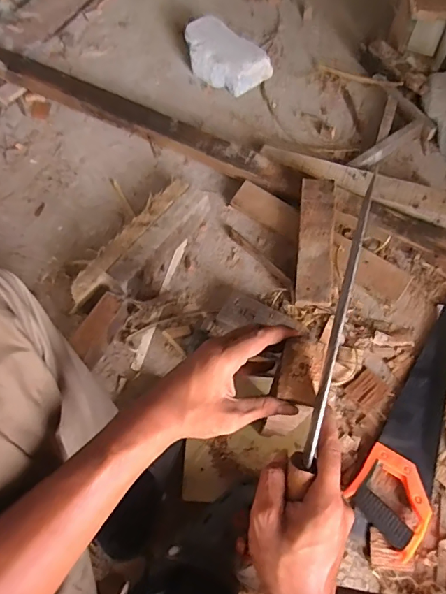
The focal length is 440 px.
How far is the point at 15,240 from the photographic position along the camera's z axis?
0.905m

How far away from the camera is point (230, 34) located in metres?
1.008

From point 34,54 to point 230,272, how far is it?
0.750 metres

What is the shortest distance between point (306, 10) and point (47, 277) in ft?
3.051

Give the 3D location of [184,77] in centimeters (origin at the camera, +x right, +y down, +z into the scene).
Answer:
(-9.2, -53.0, 107.1)

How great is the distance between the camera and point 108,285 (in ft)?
2.741

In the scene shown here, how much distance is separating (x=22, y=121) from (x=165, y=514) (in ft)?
2.986

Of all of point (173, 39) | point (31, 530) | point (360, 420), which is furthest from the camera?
point (173, 39)

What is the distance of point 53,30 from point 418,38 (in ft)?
2.885

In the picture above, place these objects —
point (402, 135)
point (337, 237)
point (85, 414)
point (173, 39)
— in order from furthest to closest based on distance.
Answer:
1. point (173, 39)
2. point (402, 135)
3. point (337, 237)
4. point (85, 414)

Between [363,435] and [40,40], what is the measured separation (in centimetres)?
115.4

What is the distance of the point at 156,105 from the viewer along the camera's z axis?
104.2 cm

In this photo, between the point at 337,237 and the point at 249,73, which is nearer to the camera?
the point at 337,237

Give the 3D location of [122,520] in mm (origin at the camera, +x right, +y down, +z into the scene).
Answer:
(-145, 323, 644)

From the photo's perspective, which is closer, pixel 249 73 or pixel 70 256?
pixel 70 256

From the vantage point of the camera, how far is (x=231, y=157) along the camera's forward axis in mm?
904

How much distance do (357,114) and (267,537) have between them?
0.933 metres

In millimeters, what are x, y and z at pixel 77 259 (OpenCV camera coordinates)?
(-286, -74, 877)

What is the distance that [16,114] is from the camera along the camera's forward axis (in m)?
1.042

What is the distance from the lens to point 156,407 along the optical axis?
0.373m

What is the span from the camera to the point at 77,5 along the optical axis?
1.158 meters

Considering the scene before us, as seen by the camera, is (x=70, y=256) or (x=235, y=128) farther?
(x=235, y=128)

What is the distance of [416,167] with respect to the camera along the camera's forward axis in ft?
3.069
